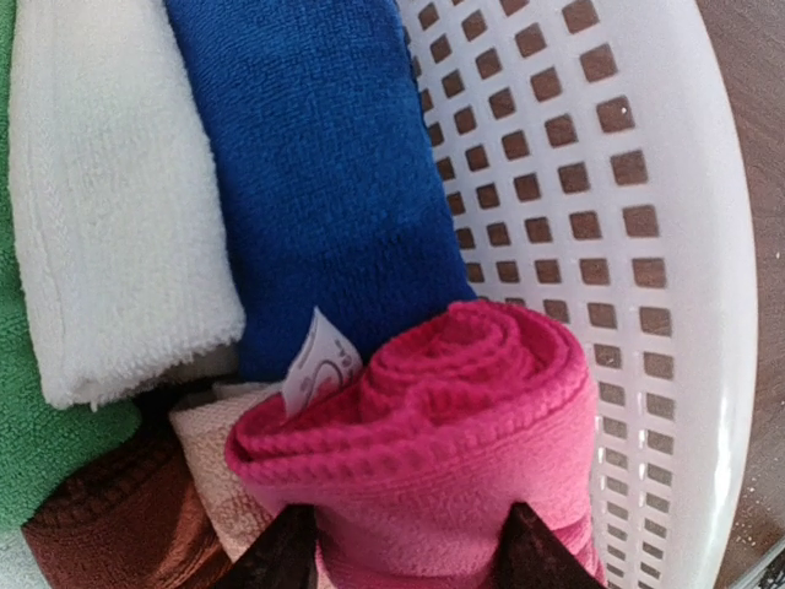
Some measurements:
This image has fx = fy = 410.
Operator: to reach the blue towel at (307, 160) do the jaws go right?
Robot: no
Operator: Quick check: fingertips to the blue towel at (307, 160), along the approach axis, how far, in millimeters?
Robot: 17
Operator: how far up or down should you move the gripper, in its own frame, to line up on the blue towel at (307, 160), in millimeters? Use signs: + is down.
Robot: -82
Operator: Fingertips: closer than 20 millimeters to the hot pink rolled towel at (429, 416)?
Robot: no
